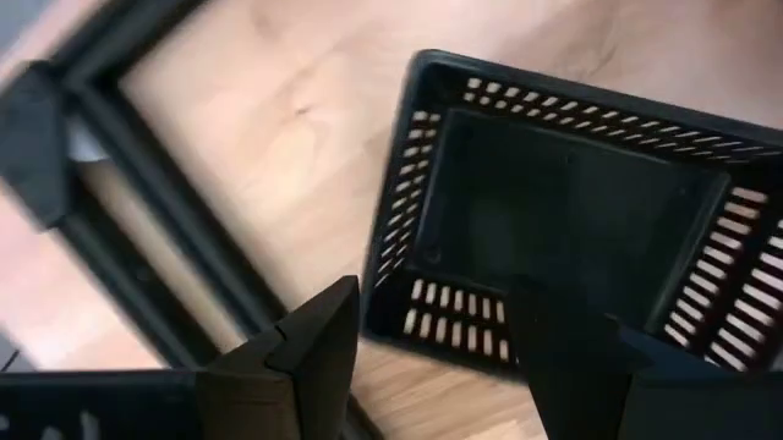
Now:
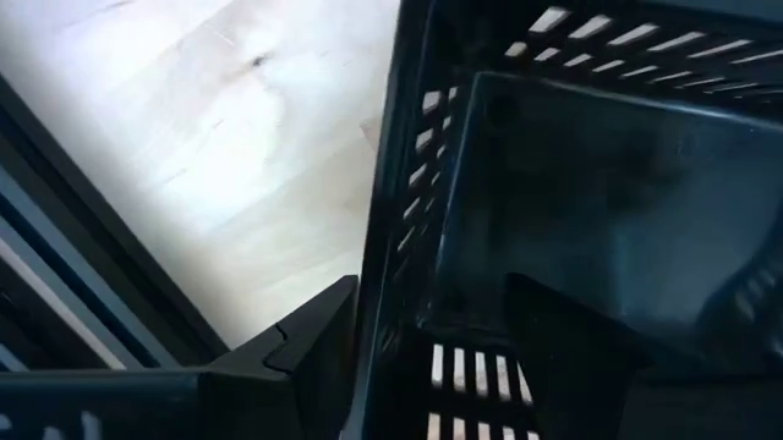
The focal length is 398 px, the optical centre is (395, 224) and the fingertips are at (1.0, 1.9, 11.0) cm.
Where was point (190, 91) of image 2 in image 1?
[261, 132]
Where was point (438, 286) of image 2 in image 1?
[419, 242]
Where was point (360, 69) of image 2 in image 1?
[364, 110]
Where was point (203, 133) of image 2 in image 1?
[268, 157]
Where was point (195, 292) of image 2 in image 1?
[261, 265]
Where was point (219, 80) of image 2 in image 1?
[278, 124]
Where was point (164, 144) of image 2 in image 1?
[244, 166]
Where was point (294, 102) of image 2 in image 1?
[323, 133]
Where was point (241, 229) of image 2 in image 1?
[290, 217]
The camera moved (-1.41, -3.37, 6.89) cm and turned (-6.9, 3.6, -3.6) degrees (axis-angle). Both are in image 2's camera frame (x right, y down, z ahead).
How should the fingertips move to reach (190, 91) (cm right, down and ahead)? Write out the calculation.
In image 1: (261, 132)
Lens distortion: small
Without the rotation = (261, 132) rotated by (6.9, -3.6, 3.6) degrees = (235, 67)
Parallax in x = 235 − 190 = 45 px
Pixels from centre = 235 − 395 = -160 px
Depth = (focal length × move right − pixels from centre × move ahead) / parallax = (398 × (-1.41) − (-160) × 6.89) / 45 = (-561.18 − (-1102.4)) / 45 = 541.22 / 45 = 12.0 cm
Right of the camera = (x − centre x) × depth / focal length = (190 − 395) × 12.0 / 398 = -6.2 cm
Down from the camera = (y − centre y) × depth / focal length = (91 − 224) × 12.0 / 398 = -4.0 cm
Offset = (right, down, depth) − fingertips = (-6.2, -4.0, 12.0) − (1.0, 1.9, 11.0) = (-7.2, -5.9, 1.0) cm
Is that point where the fingertips would close? no
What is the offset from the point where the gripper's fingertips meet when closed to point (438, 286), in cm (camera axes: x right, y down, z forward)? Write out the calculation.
In image 1: (419, 242)
Lens distortion: small
Without the rotation = (419, 242) rotated by (6.9, -3.6, 3.6) degrees = (394, 195)
Parallax in y = 195 − 286 = -91 px
Pixels from centre = 195 − 224 = -29 px
Depth = (focal length × move down − pixels from centre × move ahead) / parallax = (398 × (-3.37) − (-29) × 6.89) / (-91) = (-1341.26 − (-199.81)) / (-91) = -1141.45 / (-91) = 12.5 cm
Right of the camera = (x − centre x) × depth / focal length = (438 − 395) × 12.5 / 398 = 1.4 cm
Down from the camera = (y − centre y) × depth / focal length = (286 − 224) × 12.5 / 398 = 1.9 cm
Offset = (right, down, depth) − fingertips = (1.4, 1.9, 12.5) − (1.0, 1.9, 11.0) = (0.4, 0.0, 1.5) cm
Is that point where the fingertips would close? maybe
